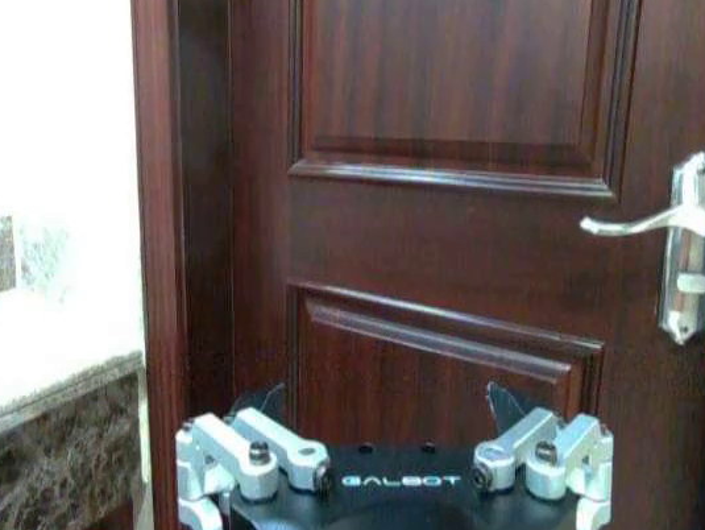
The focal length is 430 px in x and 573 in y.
- Please estimate how far the surface at x=69, y=208 lies from the surface at x=588, y=340.
- ~32.6 inches
- Is the surface at x=69, y=208 or the surface at x=372, y=338 the nearer one?
- the surface at x=372, y=338
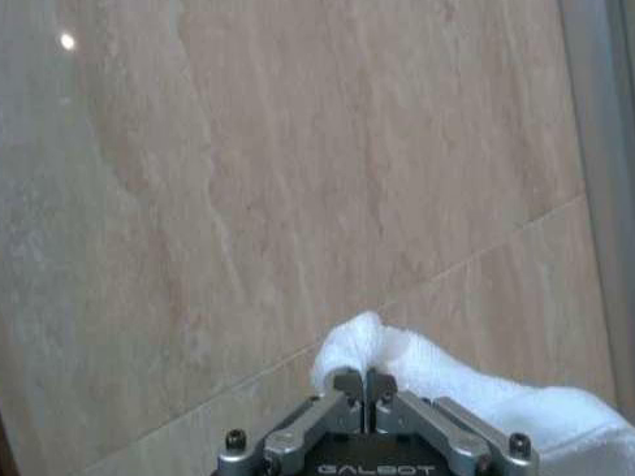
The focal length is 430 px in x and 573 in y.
- Please estimate how far the surface at x=146, y=295 lies from the surface at x=590, y=432.
- ~9.4 inches
- Is the surface at x=146, y=295 or the surface at x=590, y=432 the nearer one?
- the surface at x=590, y=432
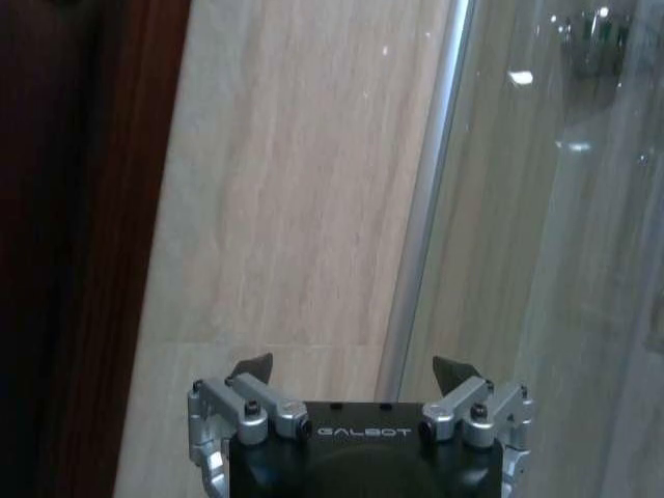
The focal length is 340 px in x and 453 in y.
- Please estimate how far the surface at x=120, y=191 lies from the surface at x=229, y=261.
- ~6.1 inches
- Is the surface at x=9, y=186 or the surface at x=369, y=85 the nearer one?
- the surface at x=9, y=186
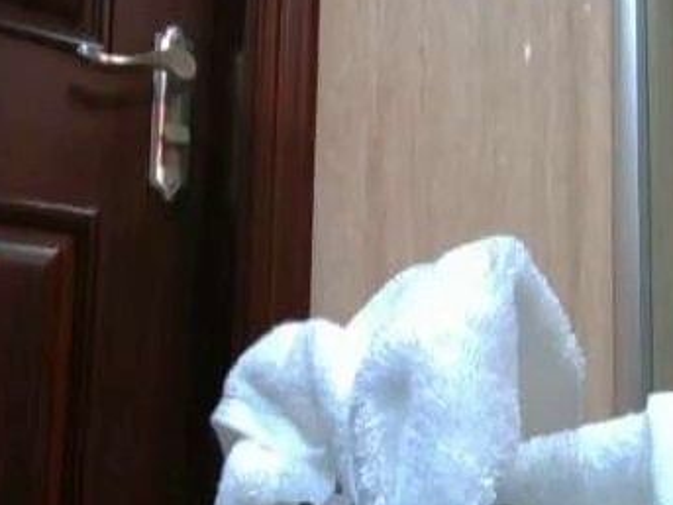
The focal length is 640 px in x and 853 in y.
- Please estimate how far the surface at x=85, y=413 lies from the surface at x=550, y=360.
- ~22.3 inches
- Is the surface at x=365, y=405 or the surface at x=85, y=413 the nearer one?
- the surface at x=365, y=405
